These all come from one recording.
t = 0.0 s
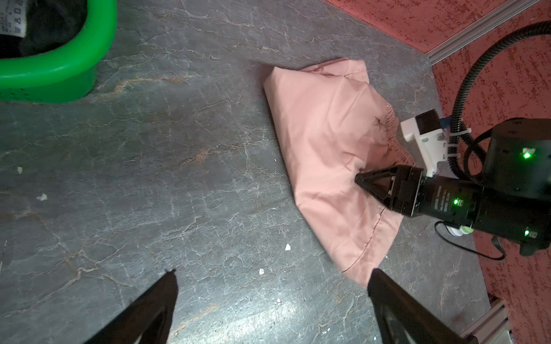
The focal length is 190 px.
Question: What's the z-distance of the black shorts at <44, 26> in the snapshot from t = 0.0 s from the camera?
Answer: about 138 mm

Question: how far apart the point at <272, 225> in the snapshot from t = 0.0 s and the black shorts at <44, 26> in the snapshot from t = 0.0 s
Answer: about 271 mm

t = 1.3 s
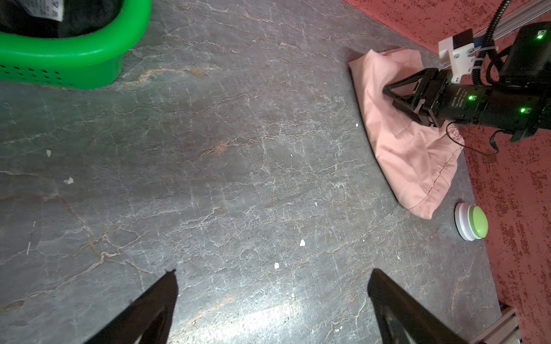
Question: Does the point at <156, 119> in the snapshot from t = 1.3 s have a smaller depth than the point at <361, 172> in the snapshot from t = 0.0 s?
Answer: yes

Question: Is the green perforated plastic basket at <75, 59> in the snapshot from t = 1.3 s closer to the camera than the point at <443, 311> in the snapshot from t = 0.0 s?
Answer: yes

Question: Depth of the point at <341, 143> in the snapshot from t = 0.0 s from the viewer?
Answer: about 329 mm

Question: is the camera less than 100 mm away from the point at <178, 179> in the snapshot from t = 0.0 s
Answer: no

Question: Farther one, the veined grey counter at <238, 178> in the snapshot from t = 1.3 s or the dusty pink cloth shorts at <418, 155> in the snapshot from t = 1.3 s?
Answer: the dusty pink cloth shorts

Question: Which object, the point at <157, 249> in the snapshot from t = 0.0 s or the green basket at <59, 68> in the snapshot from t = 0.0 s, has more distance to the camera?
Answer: the point at <157, 249> in the snapshot from t = 0.0 s

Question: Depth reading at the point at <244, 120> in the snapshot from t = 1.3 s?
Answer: about 273 mm

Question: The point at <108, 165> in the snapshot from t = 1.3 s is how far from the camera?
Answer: about 196 mm

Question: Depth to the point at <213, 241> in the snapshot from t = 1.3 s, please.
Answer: about 227 mm

